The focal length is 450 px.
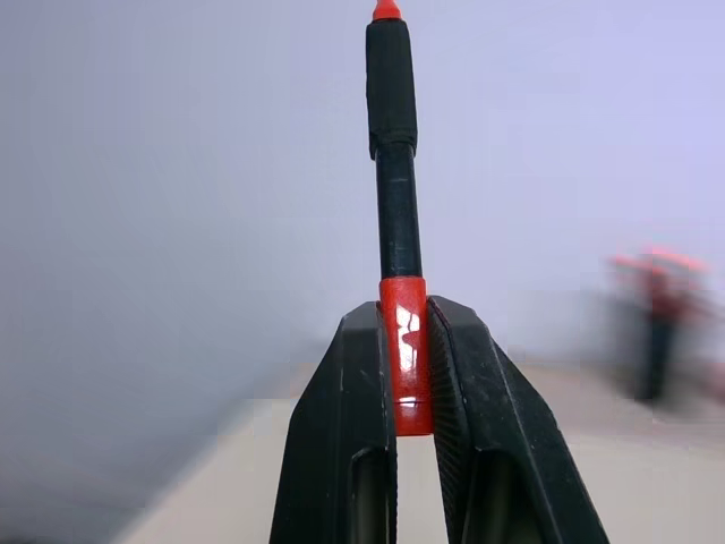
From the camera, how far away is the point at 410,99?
115 mm

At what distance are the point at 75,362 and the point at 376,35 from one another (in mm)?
955

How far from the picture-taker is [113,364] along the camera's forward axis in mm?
839

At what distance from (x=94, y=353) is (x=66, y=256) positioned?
0.619ft

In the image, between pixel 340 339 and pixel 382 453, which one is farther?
pixel 340 339

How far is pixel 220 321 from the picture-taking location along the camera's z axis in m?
0.786

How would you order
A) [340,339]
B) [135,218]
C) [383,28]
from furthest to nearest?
[135,218]
[383,28]
[340,339]

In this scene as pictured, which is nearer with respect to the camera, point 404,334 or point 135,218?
point 404,334

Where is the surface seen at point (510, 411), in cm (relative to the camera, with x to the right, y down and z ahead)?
(2.1, 2.0, 6.4)

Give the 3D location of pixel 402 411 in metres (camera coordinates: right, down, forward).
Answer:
(0.008, 0.027, 0.086)

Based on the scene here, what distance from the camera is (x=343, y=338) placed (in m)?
0.081

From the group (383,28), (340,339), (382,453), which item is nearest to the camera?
(382,453)

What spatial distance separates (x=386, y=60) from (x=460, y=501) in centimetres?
10.3

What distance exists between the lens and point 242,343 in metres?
0.791

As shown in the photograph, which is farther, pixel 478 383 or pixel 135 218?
pixel 135 218

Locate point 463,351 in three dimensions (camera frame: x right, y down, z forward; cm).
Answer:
(1.6, 1.3, 7.4)

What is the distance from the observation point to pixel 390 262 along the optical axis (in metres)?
0.100

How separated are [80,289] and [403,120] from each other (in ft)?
2.869

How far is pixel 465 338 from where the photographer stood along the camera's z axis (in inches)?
3.06

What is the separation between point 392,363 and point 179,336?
31.24 inches

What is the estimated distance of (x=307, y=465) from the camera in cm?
6.0

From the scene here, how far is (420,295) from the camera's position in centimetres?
9.7
